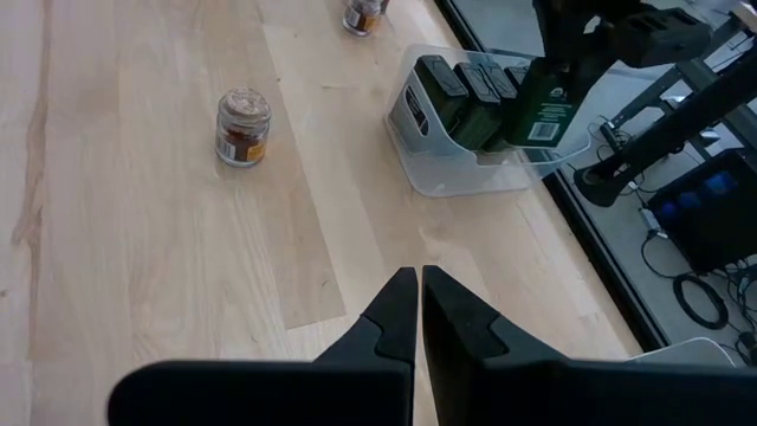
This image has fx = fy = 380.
What is the length of the small round spice jar seen at <243, 128> at its widest or tallest, whichever is longer? Reply in plain English. 6.4 cm end to end.
Give your best guess for how wide the small round spice jar seen at <243, 128> is. Reply in plain English. I'd say 4.0 cm.
How much distance separates the camera from the small round spice jar seen at <243, 128>? Reply in plain English. Around 29.4 cm.
